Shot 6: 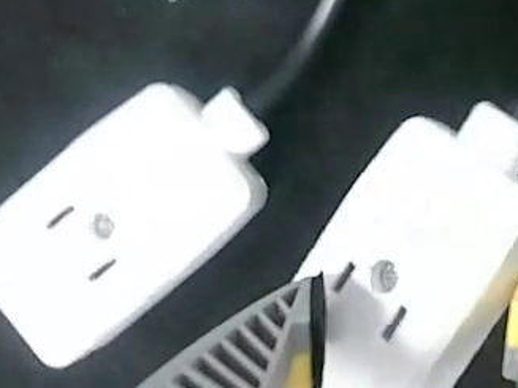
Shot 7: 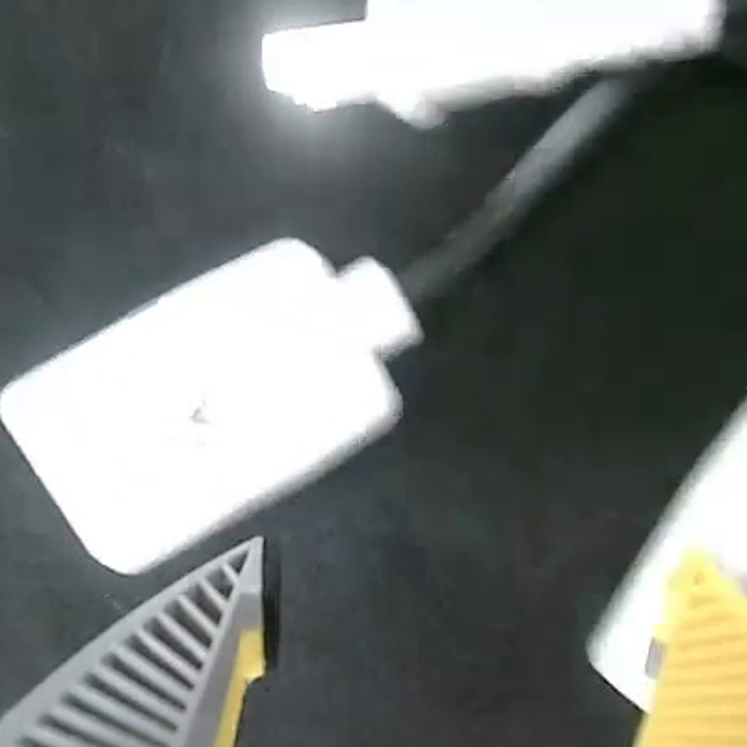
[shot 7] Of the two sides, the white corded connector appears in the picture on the left.
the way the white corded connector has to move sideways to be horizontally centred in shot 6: right.
